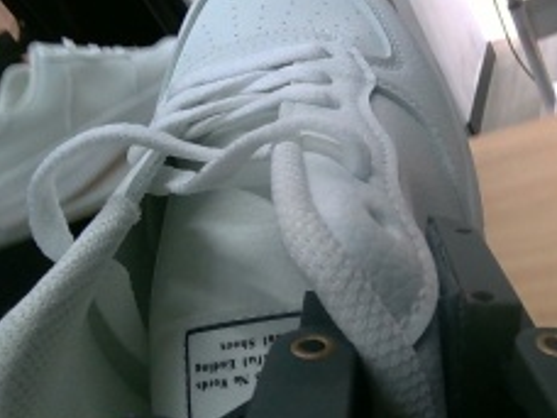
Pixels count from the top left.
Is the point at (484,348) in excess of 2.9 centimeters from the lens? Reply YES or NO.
YES
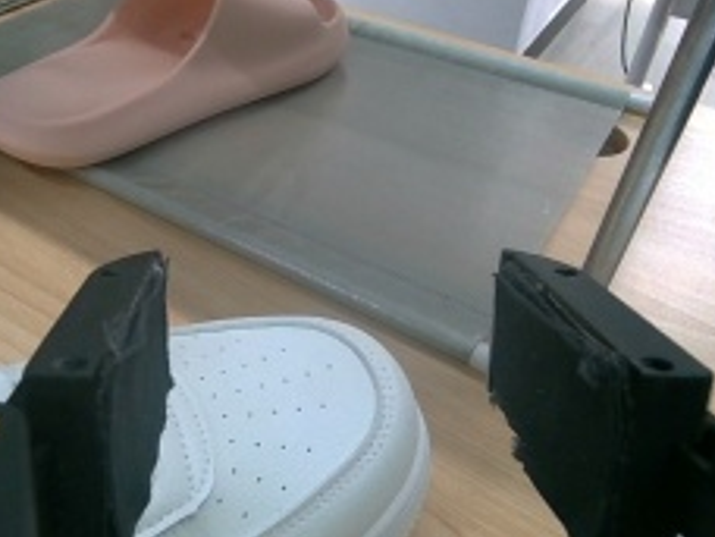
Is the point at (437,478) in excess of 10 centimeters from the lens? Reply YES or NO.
YES
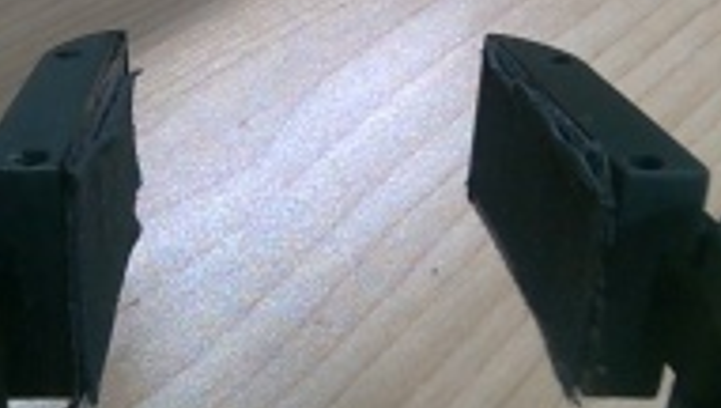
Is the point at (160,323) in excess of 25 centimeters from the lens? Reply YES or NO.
NO
